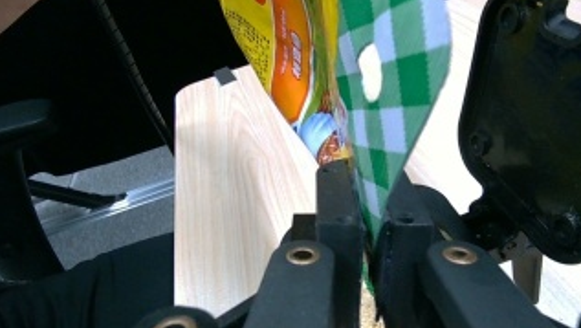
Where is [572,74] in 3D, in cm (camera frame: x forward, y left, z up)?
(10.2, -7.7, 2.4)

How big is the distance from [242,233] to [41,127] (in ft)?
0.882

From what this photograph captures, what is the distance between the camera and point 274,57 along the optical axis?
166mm

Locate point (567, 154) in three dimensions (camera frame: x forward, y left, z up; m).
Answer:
(0.108, -0.080, 0.003)

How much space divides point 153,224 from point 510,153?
1273mm

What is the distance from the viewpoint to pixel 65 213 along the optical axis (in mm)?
1454

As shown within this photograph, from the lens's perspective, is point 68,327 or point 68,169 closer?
point 68,327

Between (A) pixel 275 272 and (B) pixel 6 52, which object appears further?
(B) pixel 6 52

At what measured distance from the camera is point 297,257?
7.2 cm

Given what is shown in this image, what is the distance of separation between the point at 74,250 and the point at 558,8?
143.8cm

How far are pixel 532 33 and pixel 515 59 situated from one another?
0.034ft

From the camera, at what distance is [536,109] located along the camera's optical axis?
0.118 meters

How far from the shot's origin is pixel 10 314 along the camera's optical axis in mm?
373

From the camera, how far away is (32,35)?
3.879 ft

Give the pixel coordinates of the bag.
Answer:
[393, 50]

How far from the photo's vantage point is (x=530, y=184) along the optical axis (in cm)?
12.6

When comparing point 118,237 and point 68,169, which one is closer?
point 118,237

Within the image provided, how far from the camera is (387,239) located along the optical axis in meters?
0.078
